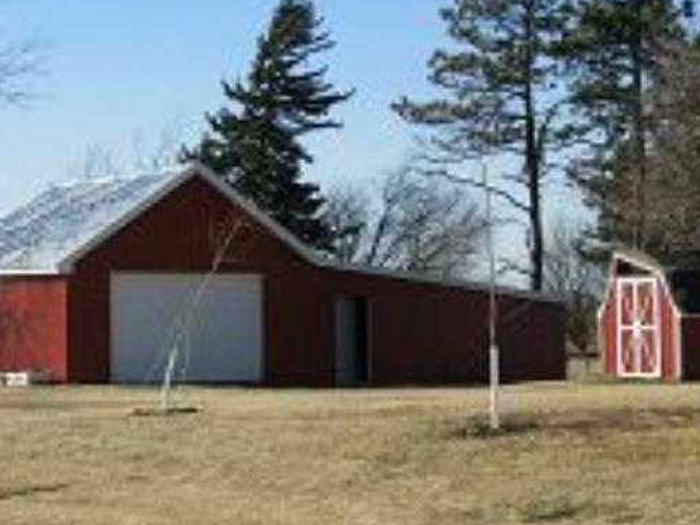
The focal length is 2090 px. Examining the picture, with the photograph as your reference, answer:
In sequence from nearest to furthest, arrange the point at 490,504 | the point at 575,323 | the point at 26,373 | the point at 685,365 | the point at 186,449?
1. the point at 490,504
2. the point at 186,449
3. the point at 26,373
4. the point at 685,365
5. the point at 575,323

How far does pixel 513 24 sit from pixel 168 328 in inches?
898

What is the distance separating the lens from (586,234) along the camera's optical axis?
6043 cm

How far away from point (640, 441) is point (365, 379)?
74.6 ft

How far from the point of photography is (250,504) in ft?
53.9

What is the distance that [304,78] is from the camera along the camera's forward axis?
63.5 meters

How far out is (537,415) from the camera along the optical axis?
22.0 m

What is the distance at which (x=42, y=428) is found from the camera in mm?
21433

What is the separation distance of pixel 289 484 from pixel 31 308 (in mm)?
21634

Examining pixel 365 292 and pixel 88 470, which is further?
pixel 365 292

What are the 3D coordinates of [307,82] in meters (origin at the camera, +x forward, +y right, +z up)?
(63.50, -1.28, 5.48)

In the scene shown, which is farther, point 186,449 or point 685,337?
point 685,337

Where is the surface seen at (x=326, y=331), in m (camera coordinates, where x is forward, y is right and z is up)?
(41.12, -0.47, -1.36)

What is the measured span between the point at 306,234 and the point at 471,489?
4501 cm

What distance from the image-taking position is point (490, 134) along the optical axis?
190 ft

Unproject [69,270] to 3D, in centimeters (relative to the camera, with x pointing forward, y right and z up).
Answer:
(3775, -506, -15)

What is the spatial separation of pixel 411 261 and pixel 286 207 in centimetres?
1198

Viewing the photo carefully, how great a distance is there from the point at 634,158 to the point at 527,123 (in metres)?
6.90

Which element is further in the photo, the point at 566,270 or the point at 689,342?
the point at 566,270

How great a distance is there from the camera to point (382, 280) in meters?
42.5

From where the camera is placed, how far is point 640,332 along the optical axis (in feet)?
159

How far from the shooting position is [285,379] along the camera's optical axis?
132 feet

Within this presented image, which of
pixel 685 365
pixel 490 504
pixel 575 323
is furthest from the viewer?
pixel 575 323
